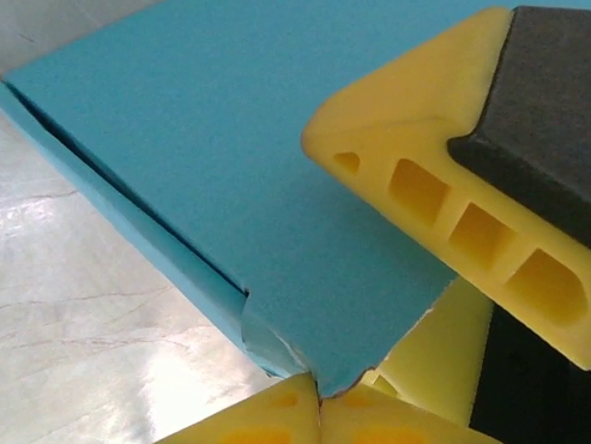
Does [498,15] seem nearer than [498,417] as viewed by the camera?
Yes

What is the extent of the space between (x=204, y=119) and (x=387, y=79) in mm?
67

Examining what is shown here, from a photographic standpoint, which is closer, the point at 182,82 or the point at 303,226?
the point at 303,226

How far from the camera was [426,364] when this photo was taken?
12.1 centimetres

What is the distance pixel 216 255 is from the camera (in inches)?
4.16

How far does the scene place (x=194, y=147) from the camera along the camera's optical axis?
126mm

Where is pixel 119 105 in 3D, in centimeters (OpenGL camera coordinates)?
(-5.1, 3.4, -13.9)

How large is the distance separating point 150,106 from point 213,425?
0.096m

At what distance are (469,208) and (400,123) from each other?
0.054 ft

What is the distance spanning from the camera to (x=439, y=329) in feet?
0.412

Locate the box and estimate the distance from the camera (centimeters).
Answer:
[240, 114], 13.3 centimeters

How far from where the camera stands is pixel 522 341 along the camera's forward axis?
0.402 feet

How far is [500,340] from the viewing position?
12.4cm

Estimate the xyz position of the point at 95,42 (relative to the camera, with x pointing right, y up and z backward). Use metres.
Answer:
(-0.068, 0.061, -0.163)

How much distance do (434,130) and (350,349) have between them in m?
0.047

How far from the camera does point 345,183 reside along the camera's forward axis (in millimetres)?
83

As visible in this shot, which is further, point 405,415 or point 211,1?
point 211,1

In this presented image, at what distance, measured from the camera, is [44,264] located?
0.673 ft
